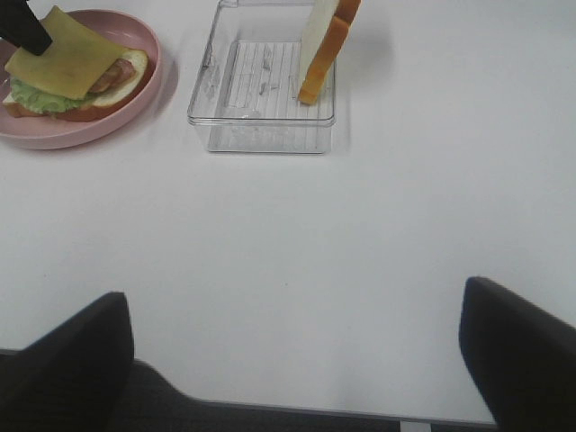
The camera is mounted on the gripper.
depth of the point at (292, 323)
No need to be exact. 0.33 m.
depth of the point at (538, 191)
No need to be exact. 0.38 m.
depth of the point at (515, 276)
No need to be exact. 0.34 m.
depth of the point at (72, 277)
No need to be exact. 0.36 m.
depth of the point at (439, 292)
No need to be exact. 0.33 m.
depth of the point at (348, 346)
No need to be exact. 0.31 m.
